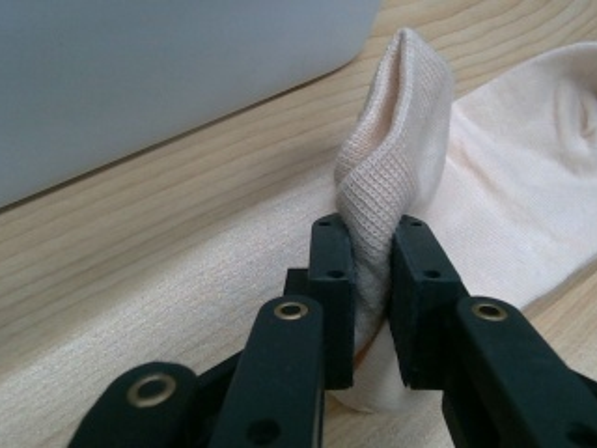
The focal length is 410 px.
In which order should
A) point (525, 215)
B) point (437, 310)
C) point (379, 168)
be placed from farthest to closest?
point (525, 215)
point (379, 168)
point (437, 310)

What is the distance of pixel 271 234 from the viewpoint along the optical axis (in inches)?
5.23

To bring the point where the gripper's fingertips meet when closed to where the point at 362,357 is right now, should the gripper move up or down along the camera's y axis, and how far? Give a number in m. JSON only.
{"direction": "down", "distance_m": 0.024}

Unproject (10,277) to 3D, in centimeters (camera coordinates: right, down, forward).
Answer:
(-7.9, 1.5, 11.6)

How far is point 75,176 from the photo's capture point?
13.0cm

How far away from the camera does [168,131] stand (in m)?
0.141

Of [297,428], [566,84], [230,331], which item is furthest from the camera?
[566,84]

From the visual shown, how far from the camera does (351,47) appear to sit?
0.561ft

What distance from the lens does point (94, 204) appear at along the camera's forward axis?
13.1 cm

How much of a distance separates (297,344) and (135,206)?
0.090 m

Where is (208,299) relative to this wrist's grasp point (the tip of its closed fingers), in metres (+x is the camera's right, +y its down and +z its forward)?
(-0.044, 0.015, 0.008)

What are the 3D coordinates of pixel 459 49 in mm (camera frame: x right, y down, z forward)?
(84, -91, 205)

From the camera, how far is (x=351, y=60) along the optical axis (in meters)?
0.186

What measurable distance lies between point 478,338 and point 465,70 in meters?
0.175

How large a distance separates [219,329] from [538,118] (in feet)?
0.488

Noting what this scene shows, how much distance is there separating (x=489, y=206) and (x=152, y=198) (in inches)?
4.49

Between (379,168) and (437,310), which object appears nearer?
(437,310)

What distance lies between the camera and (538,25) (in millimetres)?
231

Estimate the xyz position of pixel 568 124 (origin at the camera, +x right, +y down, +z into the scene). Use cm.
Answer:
(11.1, -4.1, 15.8)

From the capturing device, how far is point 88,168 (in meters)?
0.131

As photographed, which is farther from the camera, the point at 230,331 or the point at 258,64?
the point at 258,64

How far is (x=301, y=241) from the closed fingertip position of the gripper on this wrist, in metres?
0.027

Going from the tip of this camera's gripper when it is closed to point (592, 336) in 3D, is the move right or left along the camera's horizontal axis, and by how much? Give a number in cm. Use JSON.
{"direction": "right", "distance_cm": 7.9}

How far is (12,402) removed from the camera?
10.1 centimetres

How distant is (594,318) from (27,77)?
17.9cm

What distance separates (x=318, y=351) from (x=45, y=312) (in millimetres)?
87
